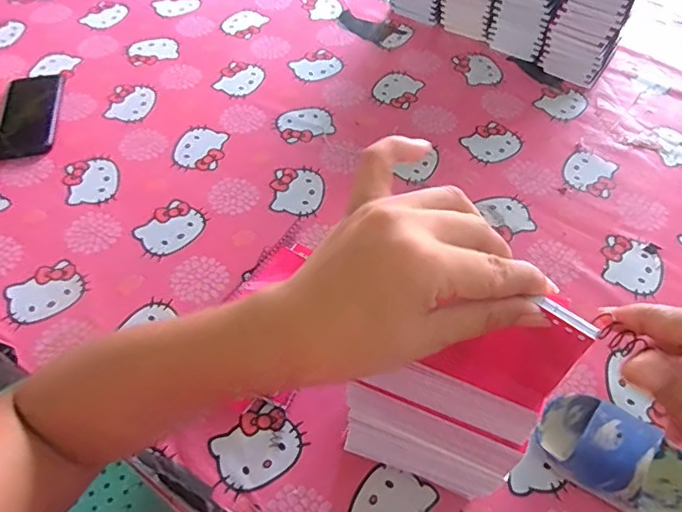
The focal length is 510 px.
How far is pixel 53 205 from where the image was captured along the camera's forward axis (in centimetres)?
71.0

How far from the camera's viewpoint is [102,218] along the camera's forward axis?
0.696m

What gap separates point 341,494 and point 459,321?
33.1 cm

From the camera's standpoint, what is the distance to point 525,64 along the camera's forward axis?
0.842m

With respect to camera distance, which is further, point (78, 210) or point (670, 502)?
point (78, 210)

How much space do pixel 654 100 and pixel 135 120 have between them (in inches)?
31.88

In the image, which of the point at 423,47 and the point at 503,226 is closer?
the point at 503,226

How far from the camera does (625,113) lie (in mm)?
753

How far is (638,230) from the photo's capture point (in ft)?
2.058

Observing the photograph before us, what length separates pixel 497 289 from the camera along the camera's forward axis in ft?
0.710

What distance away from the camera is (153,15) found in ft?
3.097

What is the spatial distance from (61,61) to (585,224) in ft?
2.820

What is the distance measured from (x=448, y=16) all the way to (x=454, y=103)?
0.195 metres

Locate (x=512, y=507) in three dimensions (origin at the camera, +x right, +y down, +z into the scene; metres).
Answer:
(0.160, 0.232, 0.462)

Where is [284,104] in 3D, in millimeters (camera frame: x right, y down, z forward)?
(-85, -234, 799)

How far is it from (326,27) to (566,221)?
1.807 ft

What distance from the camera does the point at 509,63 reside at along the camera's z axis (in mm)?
828

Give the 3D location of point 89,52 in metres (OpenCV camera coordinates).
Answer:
(-0.419, -0.343, 0.905)

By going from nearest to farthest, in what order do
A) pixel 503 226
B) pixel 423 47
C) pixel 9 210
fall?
1. pixel 503 226
2. pixel 9 210
3. pixel 423 47

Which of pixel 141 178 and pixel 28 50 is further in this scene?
pixel 28 50

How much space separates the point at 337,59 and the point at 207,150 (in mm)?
274

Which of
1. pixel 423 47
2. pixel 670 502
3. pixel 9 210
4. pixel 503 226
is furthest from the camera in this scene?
pixel 423 47

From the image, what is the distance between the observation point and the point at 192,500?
1.612ft
